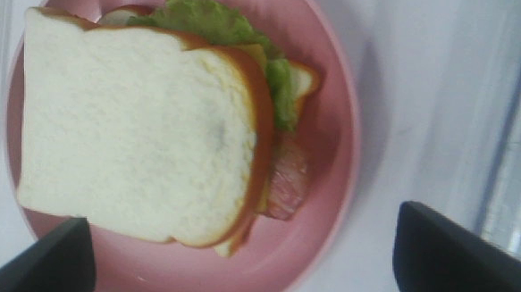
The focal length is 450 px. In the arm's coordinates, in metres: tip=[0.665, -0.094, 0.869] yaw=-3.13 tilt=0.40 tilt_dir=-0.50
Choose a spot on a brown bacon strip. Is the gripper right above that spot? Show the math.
Brown bacon strip: pixel (284, 183)
Where the gripper would land: (299, 161)
Gap right in the image: about -0.006 m
Gap up in the image: about -0.010 m
Image right, in the arm's axes = (cos(yaw), sin(yaw)) = (cos(-3.13), sin(-3.13)) = (-1.000, -0.012)
Image up, in the arm's axes = (-sin(yaw), cos(yaw)) = (0.012, -1.000)
Move = gap right * image right + gap up * image up = -0.006 * (-1.000, -0.012) + (-0.010) * (0.012, -1.000) = (0.006, 0.010) m
Goal = tip + move = (0.665, -0.094) + (0.006, 0.010) = (0.671, -0.084) m
Length of the move = sqrt(0.006^2 + 0.010^2) = 0.012 m
Lined up (within 0.02 m)? 0.012 < 0.02, so yes
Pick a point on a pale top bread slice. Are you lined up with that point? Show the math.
Pale top bread slice: pixel (133, 133)
Where the gripper would land: (299, 161)
Gap right in the image: about -0.075 m
Gap up in the image: about 0.012 m
Image right, in the arm's axes = (cos(yaw), sin(yaw)) = (cos(-3.13), sin(-3.13)) = (-1.000, -0.012)
Image up, in the arm's axes = (-sin(yaw), cos(yaw)) = (0.012, -1.000)
Move = gap right * image right + gap up * image up = -0.075 * (-1.000, -0.012) + 0.012 * (0.012, -1.000) = (0.075, -0.011) m
Goal = tip + move = (0.665, -0.094) + (0.075, -0.011) = (0.740, -0.105) m
Length of the move = sqrt(0.075^2 + (-0.011)^2) = 0.076 m
Lined up (within 0.02 m)? 0.076 >= 0.02, so no
